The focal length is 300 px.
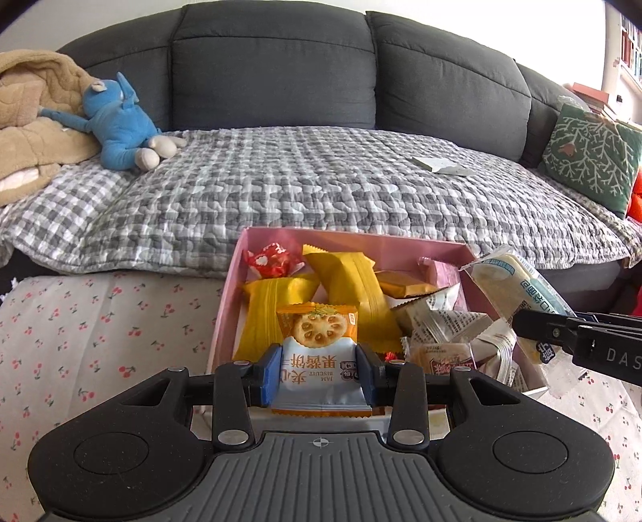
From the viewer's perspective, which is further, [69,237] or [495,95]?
[495,95]

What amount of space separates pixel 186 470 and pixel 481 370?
8.27 inches

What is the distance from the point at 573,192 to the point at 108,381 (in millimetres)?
1176

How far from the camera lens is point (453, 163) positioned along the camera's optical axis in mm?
470

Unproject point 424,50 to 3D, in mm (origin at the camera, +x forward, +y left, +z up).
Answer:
(667, -307, 678)

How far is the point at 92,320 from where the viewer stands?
0.24m

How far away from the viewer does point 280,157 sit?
1.582 ft

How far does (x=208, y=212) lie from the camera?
0.33 metres

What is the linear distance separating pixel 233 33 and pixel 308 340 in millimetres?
844

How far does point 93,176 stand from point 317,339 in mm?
532

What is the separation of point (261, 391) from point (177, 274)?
25.2 centimetres

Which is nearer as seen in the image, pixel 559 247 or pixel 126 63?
pixel 559 247

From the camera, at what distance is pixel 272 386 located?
0.11 meters

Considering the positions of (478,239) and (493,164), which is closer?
(478,239)

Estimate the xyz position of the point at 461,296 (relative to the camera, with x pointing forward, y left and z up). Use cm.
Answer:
(27.8, -14.0, -1.9)

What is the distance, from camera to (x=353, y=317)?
0.505ft

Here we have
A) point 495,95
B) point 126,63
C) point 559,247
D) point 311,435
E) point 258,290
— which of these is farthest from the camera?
point 495,95

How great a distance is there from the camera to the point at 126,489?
3.7 centimetres

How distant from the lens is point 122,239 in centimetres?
29.6

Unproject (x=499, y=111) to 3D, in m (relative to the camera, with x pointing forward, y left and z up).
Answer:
(0.742, -0.579, 0.543)

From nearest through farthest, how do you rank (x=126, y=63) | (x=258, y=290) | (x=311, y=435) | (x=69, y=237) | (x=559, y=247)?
(x=311, y=435)
(x=258, y=290)
(x=69, y=237)
(x=559, y=247)
(x=126, y=63)

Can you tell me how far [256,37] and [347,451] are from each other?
88.4 centimetres

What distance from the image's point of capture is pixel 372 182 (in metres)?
0.38
